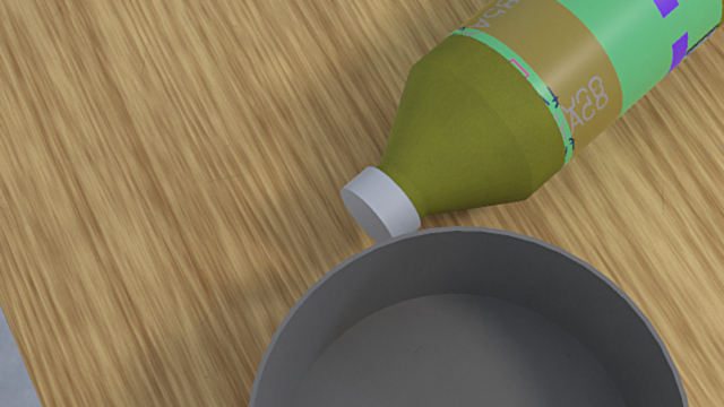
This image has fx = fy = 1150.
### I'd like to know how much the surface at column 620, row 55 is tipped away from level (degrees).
44°.

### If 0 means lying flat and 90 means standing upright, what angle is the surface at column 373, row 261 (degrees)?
88°.

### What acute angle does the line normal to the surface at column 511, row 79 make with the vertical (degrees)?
11°.

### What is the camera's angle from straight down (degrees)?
24°.

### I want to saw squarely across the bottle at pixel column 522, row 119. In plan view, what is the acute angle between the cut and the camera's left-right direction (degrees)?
51°.

